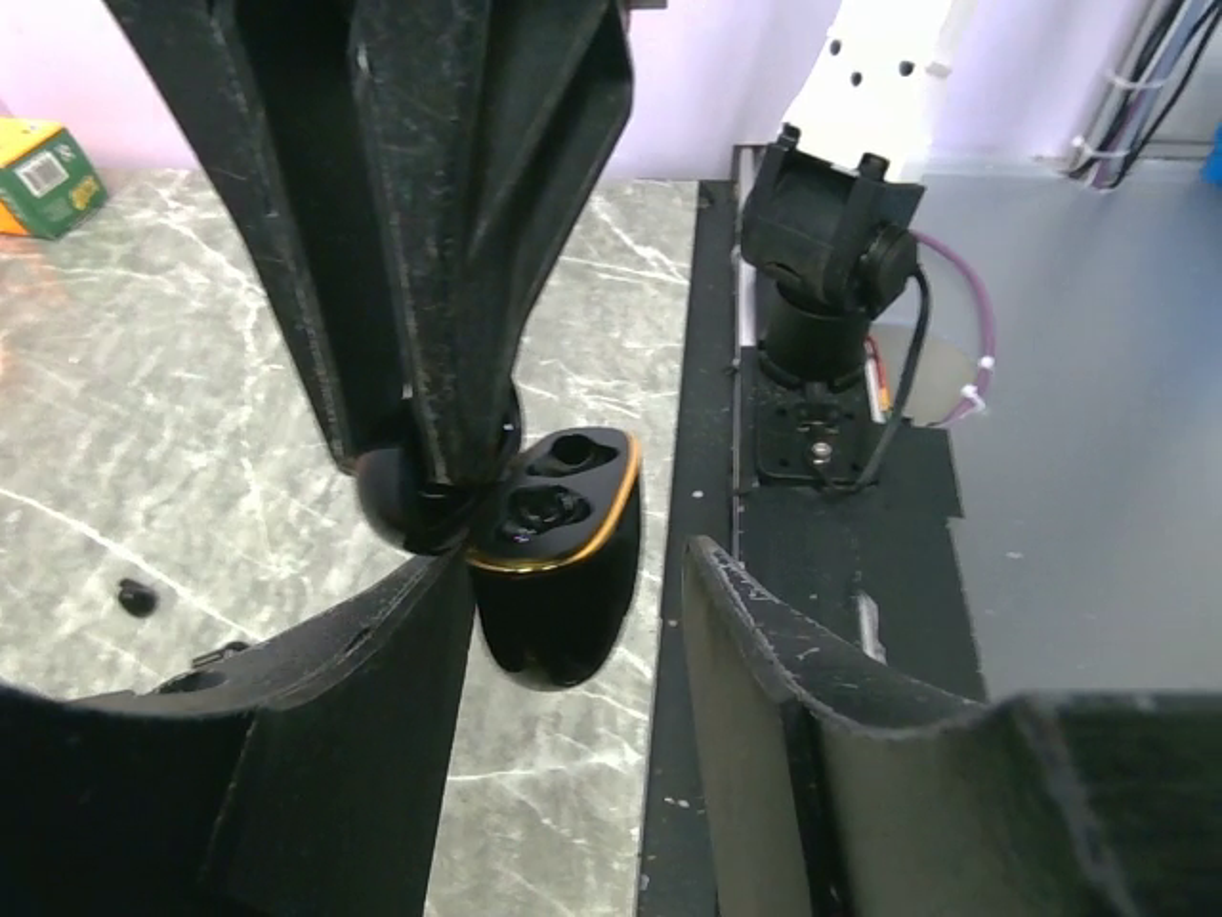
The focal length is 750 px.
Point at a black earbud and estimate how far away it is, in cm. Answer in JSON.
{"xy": [554, 549], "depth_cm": 10.9}
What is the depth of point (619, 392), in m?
0.49
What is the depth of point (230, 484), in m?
0.45
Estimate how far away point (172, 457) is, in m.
0.47
